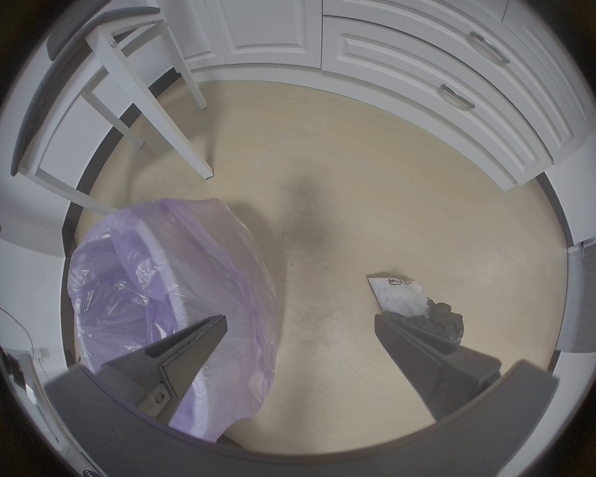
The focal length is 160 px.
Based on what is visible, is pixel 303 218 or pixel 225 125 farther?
pixel 225 125

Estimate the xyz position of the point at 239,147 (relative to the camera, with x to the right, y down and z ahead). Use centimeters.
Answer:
(-16.2, -25.4, 39.5)

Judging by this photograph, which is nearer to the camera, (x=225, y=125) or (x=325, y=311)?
(x=325, y=311)

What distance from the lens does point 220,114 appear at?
0.441 metres

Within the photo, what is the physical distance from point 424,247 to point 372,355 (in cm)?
26.0

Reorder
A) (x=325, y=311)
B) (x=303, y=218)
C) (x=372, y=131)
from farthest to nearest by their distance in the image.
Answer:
(x=372, y=131)
(x=303, y=218)
(x=325, y=311)

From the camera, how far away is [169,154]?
0.415 m

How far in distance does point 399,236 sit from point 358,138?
0.280m

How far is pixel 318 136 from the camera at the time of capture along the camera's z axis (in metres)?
0.388

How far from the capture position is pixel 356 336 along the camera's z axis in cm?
27.9

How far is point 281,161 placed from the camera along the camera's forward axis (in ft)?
1.232

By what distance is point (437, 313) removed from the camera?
167mm

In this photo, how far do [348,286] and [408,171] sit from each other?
1.093 ft

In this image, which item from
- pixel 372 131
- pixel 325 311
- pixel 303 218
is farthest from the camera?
pixel 372 131

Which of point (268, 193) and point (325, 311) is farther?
point (268, 193)

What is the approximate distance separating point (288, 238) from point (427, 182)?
39.3 cm

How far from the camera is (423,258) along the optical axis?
30.3cm

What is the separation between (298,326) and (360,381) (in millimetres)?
187

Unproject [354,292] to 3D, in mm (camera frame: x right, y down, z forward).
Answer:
(112, 106, 299)

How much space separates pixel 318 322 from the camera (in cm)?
29.1

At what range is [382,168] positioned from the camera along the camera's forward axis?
35.7 cm

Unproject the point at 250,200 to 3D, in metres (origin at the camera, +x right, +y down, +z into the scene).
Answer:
(-0.109, -0.087, 0.356)

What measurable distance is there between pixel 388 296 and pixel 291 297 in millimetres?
180
